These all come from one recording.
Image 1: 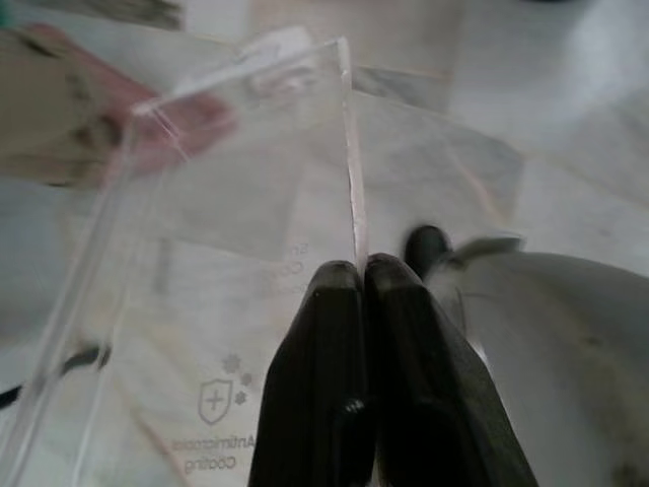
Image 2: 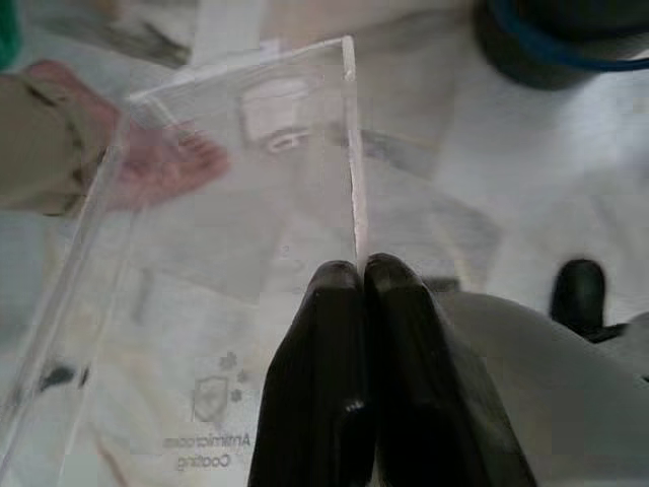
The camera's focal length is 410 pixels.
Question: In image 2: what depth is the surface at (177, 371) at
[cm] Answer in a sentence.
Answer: I'd say 12.7cm.

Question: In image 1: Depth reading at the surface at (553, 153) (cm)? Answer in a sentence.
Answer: It's roughly 60.5cm from the lens.

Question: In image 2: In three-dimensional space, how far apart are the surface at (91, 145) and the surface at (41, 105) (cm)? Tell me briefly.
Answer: 6.0cm or so.

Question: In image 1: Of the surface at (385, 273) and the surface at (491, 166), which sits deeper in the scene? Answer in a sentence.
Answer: That would be the surface at (491, 166).

